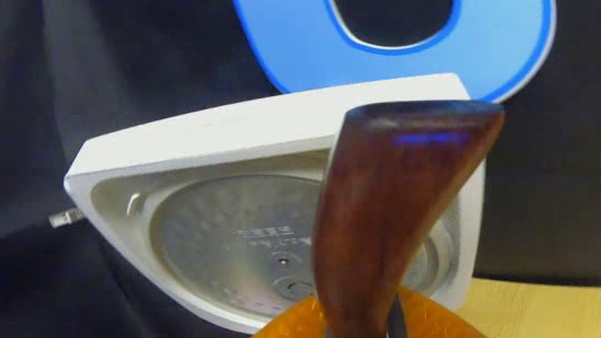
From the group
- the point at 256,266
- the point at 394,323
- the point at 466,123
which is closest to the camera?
the point at 466,123

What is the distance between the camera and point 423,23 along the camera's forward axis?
9.03 inches

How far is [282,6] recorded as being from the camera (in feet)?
0.917

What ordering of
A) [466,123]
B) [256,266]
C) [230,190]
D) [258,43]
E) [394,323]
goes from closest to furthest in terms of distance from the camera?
[466,123] → [394,323] → [230,190] → [256,266] → [258,43]

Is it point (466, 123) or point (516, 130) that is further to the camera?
point (516, 130)

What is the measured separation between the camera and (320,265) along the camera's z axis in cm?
8.9

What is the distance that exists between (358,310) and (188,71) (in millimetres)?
396

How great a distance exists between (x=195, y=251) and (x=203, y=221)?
3.8 cm

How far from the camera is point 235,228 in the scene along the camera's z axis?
19.8 centimetres

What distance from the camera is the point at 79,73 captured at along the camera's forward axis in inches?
21.55

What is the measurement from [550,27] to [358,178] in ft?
0.724

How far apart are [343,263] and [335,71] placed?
249mm

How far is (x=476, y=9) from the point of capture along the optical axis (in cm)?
19.9

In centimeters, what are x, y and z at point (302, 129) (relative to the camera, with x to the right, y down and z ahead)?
(0.1, -1.8, 14.5)

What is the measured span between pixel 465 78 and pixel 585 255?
0.986 ft

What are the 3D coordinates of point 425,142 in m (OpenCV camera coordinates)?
(0.024, -0.006, 0.065)

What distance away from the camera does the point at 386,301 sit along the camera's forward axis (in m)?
0.092

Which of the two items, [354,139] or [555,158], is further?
[555,158]

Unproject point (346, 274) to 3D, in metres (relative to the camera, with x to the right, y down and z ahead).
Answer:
(0.011, 0.031, 0.086)

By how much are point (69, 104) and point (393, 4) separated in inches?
24.84

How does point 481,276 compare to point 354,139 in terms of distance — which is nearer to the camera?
point 354,139

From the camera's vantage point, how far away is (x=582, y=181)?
9.63 inches

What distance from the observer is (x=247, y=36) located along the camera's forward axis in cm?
32.3
